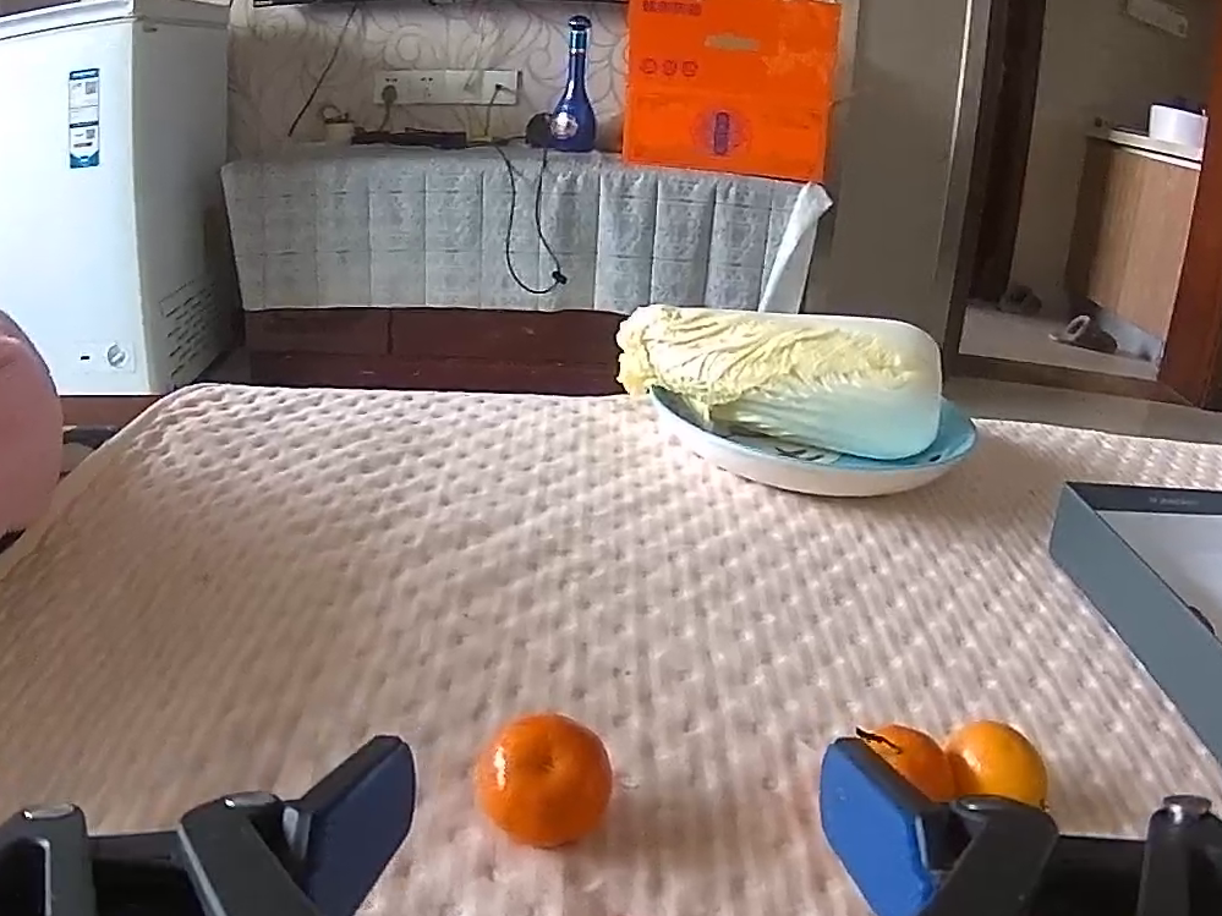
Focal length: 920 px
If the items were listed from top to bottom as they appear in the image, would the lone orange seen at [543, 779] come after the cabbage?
Yes
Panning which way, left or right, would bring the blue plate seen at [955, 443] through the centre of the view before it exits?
Right
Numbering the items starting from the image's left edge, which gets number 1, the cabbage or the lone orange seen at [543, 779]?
The lone orange
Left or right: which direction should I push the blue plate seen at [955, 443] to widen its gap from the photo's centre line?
Right
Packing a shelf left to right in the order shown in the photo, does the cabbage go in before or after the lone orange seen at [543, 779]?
After
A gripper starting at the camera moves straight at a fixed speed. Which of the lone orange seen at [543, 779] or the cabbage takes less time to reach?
The lone orange
